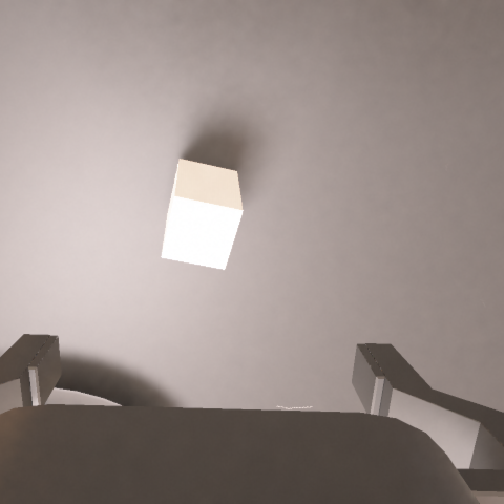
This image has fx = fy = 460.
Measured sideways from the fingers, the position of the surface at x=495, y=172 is 6 in to the right.
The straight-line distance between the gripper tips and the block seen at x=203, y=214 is 3 in.
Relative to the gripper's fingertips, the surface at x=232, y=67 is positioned 0 in to the right, 3 in up and 4 in forward.
